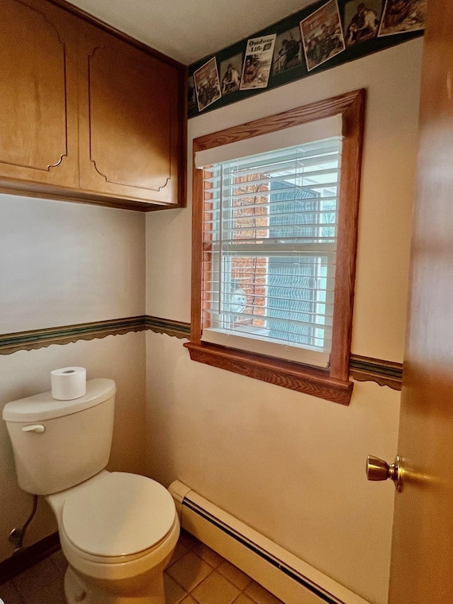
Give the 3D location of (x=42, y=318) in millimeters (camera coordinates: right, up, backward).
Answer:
(-826, -72, -1511)

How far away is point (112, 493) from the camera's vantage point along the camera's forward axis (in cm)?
138

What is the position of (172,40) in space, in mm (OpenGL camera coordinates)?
(-223, 1086, -1363)

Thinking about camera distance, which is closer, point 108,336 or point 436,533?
point 436,533

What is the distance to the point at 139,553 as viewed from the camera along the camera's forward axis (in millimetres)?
1117

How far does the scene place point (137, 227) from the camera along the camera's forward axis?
1829mm

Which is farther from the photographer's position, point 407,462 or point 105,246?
point 105,246

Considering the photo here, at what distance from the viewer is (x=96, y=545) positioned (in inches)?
44.3

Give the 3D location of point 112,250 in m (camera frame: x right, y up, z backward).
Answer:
(-0.59, 0.27, -1.74)

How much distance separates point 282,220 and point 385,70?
56 centimetres

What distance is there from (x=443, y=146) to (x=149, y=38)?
4.62ft

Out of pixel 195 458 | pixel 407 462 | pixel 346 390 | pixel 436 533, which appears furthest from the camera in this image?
pixel 195 458

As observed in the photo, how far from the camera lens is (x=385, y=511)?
115 centimetres

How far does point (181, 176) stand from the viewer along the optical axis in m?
1.62

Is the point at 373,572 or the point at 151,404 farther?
the point at 151,404

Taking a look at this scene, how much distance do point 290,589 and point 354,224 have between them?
1409 millimetres

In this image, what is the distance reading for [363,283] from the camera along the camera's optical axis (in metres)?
1.14

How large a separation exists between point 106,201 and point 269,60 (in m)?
0.94

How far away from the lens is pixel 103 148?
1.31 meters

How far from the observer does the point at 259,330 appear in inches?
57.4

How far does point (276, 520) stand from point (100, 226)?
1.56m

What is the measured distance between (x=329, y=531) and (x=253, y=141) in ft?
5.01

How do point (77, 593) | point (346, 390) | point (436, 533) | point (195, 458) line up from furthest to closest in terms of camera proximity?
point (195, 458), point (77, 593), point (346, 390), point (436, 533)
